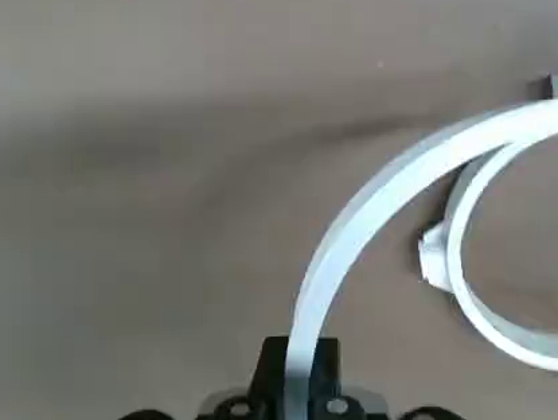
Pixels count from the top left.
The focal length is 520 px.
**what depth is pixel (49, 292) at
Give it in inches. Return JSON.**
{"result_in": 11.4}

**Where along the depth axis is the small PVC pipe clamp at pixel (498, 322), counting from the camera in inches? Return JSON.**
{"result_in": 9.3}

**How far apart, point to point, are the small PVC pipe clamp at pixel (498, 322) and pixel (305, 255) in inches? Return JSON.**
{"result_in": 3.8}

